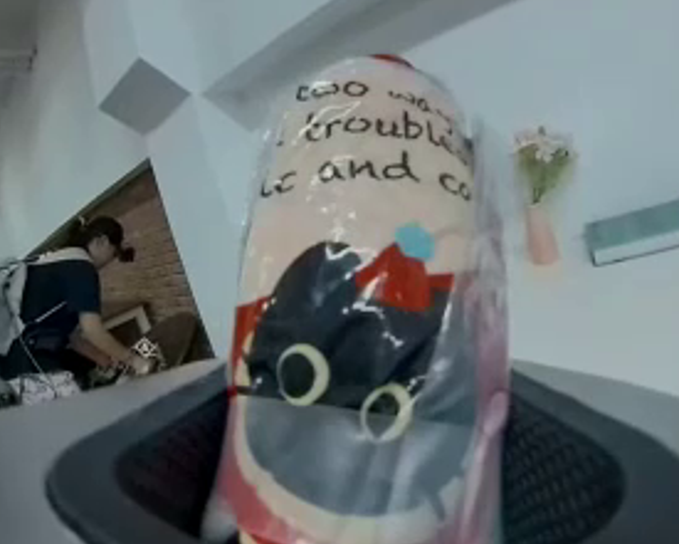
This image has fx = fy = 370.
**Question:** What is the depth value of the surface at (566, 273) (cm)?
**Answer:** 65

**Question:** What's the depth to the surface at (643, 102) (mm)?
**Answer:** 578

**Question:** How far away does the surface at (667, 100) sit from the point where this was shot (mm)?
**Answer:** 547

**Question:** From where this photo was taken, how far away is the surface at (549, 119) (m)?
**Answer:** 0.71

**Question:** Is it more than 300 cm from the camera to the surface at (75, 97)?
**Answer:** no

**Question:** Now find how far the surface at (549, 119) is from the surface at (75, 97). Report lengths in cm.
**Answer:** 249

